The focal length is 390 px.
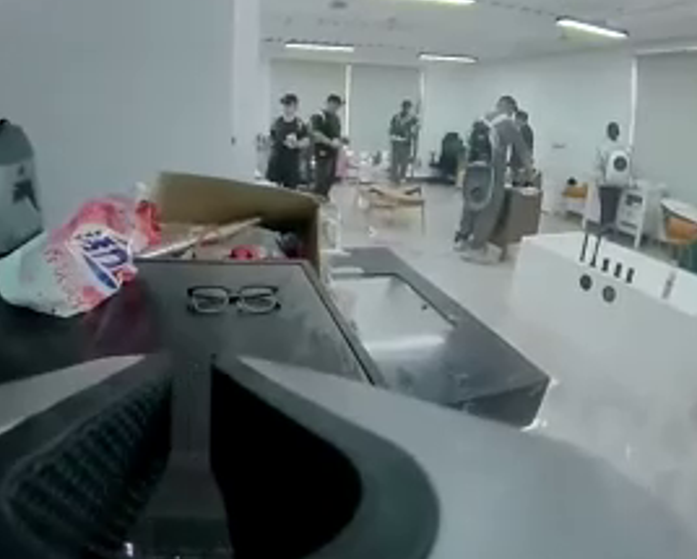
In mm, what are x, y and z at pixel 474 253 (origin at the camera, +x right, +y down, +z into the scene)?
(1412, -254, 4689)

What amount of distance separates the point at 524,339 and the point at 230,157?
2.520 meters

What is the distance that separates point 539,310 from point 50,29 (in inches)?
146.54

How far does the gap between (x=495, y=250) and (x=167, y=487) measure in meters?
4.895

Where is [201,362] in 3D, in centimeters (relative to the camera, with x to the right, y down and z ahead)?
(-17.7, 11.2, 48.7)

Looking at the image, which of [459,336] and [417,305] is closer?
[459,336]

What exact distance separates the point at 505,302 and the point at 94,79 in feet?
11.558

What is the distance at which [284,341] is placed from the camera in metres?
0.564

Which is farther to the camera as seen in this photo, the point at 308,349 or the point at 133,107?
the point at 133,107

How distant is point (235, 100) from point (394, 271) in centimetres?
101.0

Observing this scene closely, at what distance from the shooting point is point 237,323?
580 millimetres

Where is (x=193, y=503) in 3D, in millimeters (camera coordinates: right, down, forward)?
(-113, 194, 311)

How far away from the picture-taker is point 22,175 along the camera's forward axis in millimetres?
1007

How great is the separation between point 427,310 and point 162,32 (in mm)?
1504

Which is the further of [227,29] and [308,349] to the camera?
[227,29]

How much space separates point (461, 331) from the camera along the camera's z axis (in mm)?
1291

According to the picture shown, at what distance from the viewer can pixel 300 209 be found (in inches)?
53.46

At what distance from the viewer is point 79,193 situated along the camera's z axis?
1417 millimetres

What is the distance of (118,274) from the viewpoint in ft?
1.836

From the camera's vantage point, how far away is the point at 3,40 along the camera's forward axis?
38.54 inches

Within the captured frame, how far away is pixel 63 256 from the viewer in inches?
18.42
